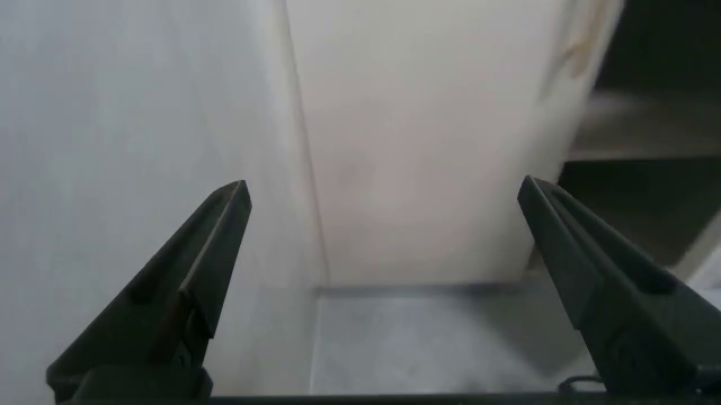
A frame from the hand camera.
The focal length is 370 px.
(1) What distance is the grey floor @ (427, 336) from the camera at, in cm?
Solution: It's about 75 centimeters away.
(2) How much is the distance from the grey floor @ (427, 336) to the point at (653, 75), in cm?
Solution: Best guess: 57 centimeters.
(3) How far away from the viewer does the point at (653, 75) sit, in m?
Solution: Roughly 0.48 meters.
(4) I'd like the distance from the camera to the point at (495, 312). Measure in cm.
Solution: I'd estimate 79 centimeters.
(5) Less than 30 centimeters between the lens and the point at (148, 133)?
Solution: Yep
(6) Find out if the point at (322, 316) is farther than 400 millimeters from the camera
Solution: Yep
